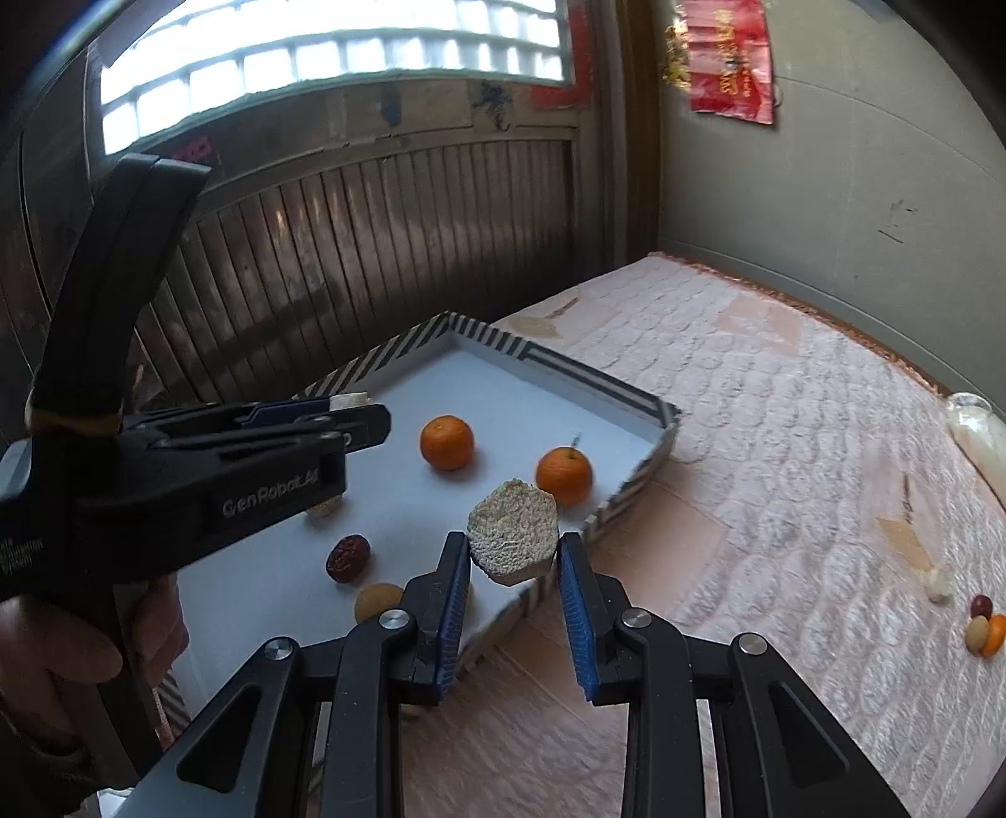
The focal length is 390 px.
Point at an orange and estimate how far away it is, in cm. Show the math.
Position in the image: (445, 438)
Opposite edges: (446, 415), (446, 470)
Size in pixels = 470 - 415 = 55 px
True size ~ 3.3 cm
Depth = focal length * true size / size in pixels = 390 * 3.3 / 55 = 23.4 cm
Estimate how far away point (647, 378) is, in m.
0.300
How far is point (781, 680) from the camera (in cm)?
5.0
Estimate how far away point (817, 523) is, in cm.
18.5
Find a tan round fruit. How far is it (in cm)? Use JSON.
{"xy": [378, 598], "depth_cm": 16.0}
